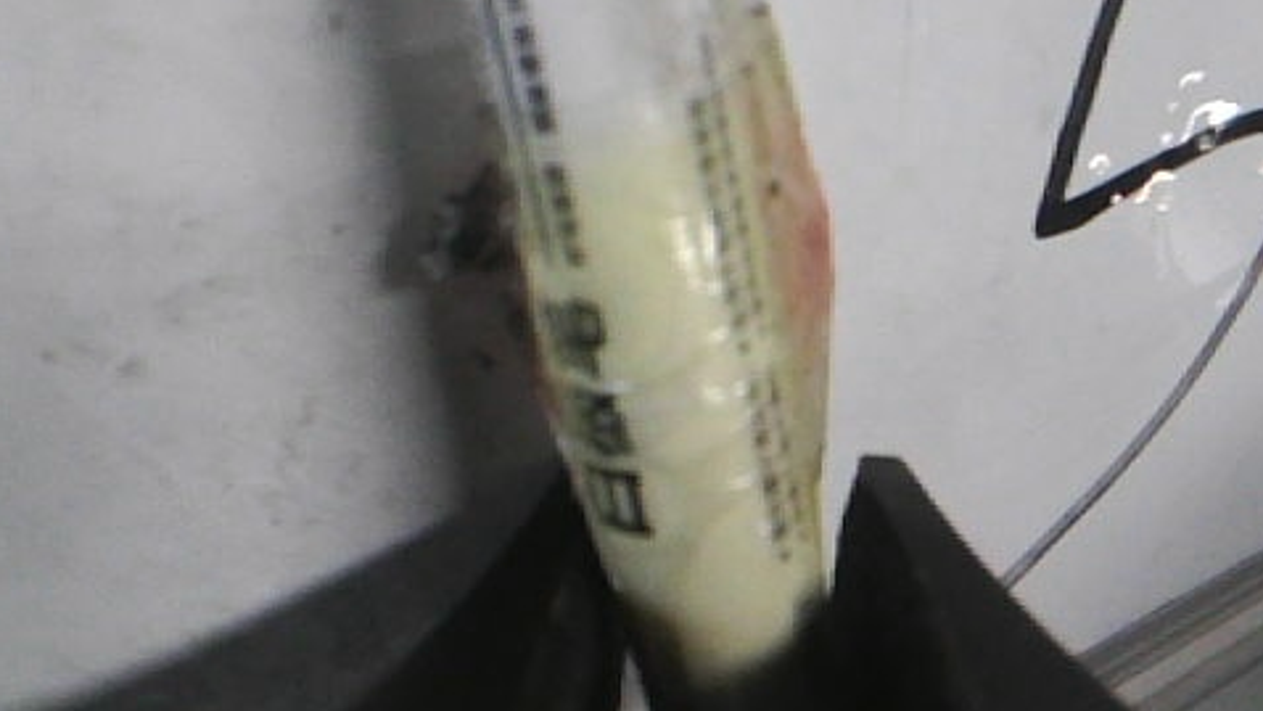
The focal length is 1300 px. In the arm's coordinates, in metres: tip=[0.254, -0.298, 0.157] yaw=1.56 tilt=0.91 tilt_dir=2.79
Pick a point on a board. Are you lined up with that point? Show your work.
Board: pixel (122, 257)
Where the gripper would land if it went straight down: (726, 547)
Error right in the image ≈ -0.053 m
Error up in the image ≈ 0.011 m
Image right, in the arm's axes = (cos(yaw), sin(yaw)) = (cos(1.56), sin(1.56)) = (0.011, 1.000)
Image up, in the arm's axes = (-sin(yaw), cos(yaw)) = (-1.000, 0.011)
Move = error right × image right + error up × image up = -0.053 × (0.011, 1.000) + 0.011 × (-1.000, 0.011) = (-0.012, -0.053) m
Goal = tip + move = (0.254, -0.298) + (-0.012, -0.053) = (0.242, -0.351) m
Length of the move = √((-0.012)² + (-0.053)²) = 0.054 m
Lined up (within 0.02 m)? 0.054 ≥ 0.02, so no
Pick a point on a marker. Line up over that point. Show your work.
Marker: pixel (651, 257)
Where the gripper would land if it went straight down: (726, 547)
Error right in the image ≈ -0.023 m
Error up in the image ≈ 0.009 m
Image right, in the arm's axes = (cos(yaw), sin(yaw)) = (cos(1.56), sin(1.56)) = (0.011, 1.000)
Image up, in the arm's axes = (-sin(yaw), cos(yaw)) = (-1.000, 0.011)
Move = error right × image right + error up × image up = -0.023 × (0.011, 1.000) + 0.009 × (-1.000, 0.011) = (-0.009, -0.023) m
Goal = tip + move = (0.254, -0.298) + (-0.009, -0.023) = (0.245, -0.321) m
Length of the move = √((-0.009)² + (-0.023)²) = 0.025 m
Lined up already (within 0.02 m)? 0.025 ≥ 0.02, so no
